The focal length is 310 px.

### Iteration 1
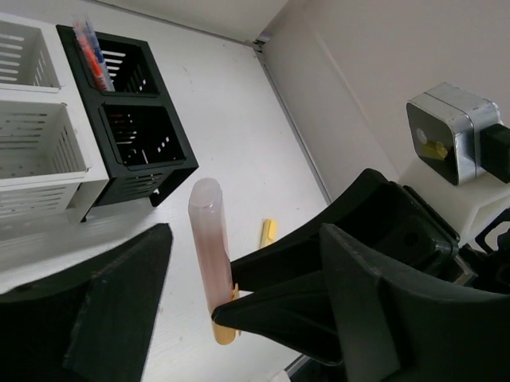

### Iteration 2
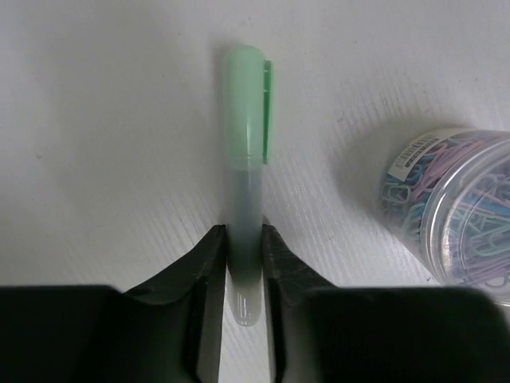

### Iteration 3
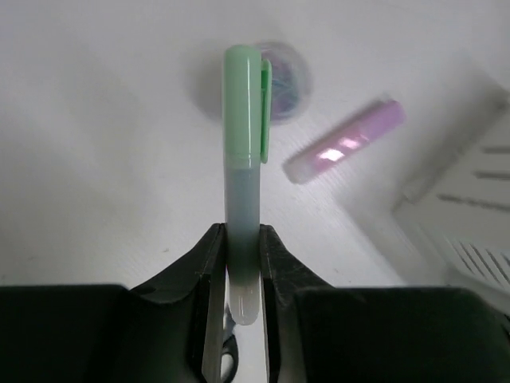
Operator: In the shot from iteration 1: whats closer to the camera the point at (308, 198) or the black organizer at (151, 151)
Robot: The black organizer at (151, 151)

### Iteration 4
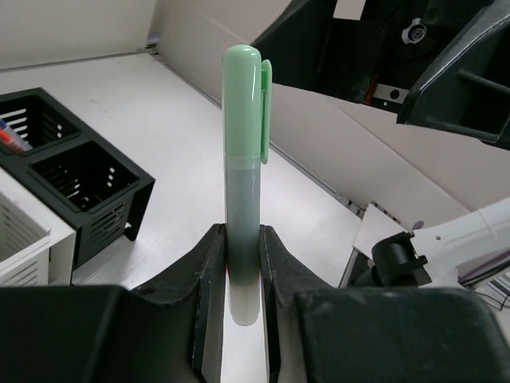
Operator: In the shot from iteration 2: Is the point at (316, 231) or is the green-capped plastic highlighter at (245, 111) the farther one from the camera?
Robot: The point at (316, 231)
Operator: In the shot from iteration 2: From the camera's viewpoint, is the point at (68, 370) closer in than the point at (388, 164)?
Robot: Yes
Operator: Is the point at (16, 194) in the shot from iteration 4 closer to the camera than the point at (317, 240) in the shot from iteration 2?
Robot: No
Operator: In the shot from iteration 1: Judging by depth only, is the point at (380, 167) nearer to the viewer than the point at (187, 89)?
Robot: No
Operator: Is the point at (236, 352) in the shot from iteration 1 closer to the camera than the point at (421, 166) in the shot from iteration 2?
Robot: No
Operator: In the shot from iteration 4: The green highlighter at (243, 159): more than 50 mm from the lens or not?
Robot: Yes
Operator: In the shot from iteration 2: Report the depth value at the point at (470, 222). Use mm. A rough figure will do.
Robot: 102 mm
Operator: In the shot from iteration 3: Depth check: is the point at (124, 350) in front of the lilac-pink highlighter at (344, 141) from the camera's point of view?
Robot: Yes
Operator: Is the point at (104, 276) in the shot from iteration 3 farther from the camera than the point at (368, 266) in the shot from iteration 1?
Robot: Yes
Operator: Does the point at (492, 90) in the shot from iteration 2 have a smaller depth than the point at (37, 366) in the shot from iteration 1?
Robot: No
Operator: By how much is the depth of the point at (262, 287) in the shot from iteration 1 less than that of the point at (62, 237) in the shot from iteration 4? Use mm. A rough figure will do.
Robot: 68 mm
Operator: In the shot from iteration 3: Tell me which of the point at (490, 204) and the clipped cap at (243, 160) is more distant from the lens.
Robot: The point at (490, 204)
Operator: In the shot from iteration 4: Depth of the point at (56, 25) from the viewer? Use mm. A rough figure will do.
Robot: 590 mm
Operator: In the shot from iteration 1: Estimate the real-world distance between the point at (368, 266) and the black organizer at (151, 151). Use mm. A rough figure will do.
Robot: 382 mm
